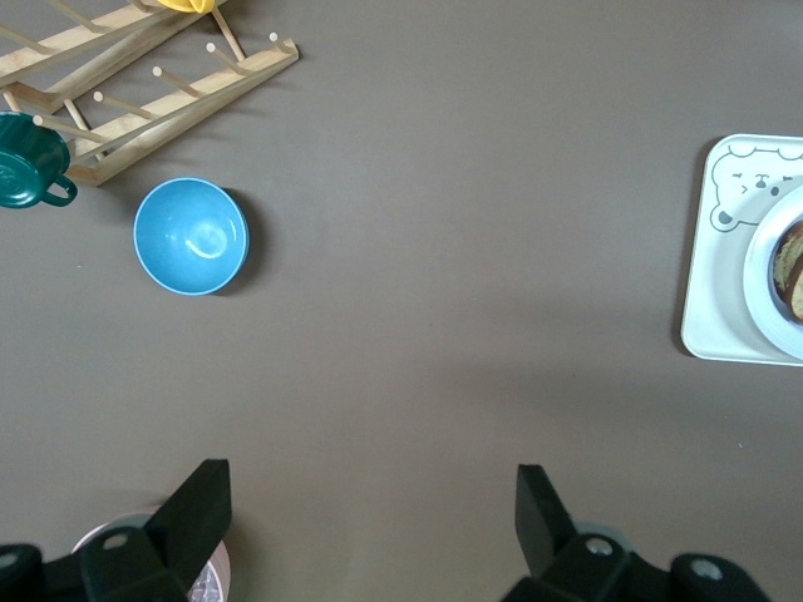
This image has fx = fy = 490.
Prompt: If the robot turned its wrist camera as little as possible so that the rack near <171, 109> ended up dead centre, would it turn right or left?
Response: left

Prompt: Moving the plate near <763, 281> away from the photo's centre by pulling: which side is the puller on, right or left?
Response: right

